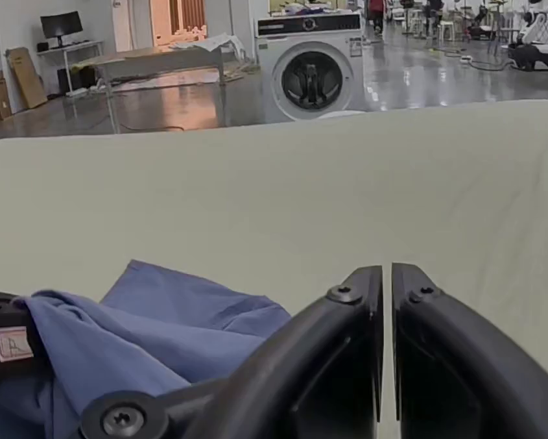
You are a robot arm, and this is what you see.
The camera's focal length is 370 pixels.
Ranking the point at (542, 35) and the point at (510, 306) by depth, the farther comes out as the point at (542, 35).
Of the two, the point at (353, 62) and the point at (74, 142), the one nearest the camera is the point at (74, 142).
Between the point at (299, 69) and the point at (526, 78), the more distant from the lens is the point at (526, 78).
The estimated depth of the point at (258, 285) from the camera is 45 centimetres.
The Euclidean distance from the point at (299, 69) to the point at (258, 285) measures 185 centimetres.
